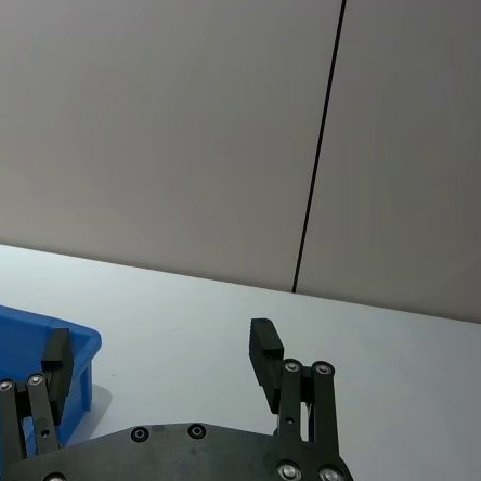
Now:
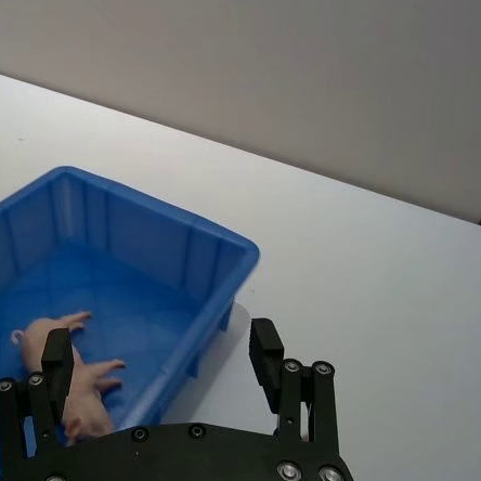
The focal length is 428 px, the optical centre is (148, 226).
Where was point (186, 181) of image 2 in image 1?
[58, 294]
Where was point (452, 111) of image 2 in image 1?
[243, 212]
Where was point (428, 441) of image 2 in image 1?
hidden
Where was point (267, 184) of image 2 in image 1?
[125, 286]
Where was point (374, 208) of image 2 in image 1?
[210, 291]
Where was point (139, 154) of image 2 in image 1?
[16, 278]
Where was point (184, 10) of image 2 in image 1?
[40, 160]
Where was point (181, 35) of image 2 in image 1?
[41, 178]
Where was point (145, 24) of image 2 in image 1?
[11, 172]
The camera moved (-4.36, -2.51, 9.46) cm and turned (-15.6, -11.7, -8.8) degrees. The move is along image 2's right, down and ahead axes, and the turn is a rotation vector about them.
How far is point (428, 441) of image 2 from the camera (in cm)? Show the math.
In image 1: hidden, so can't triangulate
Depth: about 25.8 cm
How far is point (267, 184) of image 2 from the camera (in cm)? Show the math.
In image 1: (125, 286)
Lens distortion: small
With the camera's turn undone = (125, 286) rotated by (15.6, 11.7, 8.8) degrees = (213, 171)
Shift in x = 213 - 267 = -54 px
Pixels from centre = 213 - 148 = 65 px
Depth = (focal length * move right - pixels from centre * move ahead) / shift = (428 * (-4.36) - 65 * 9.46) / (-54) = (-1866.08 - 614.9) / (-54) = -2480.98 / (-54) = 45.9 cm
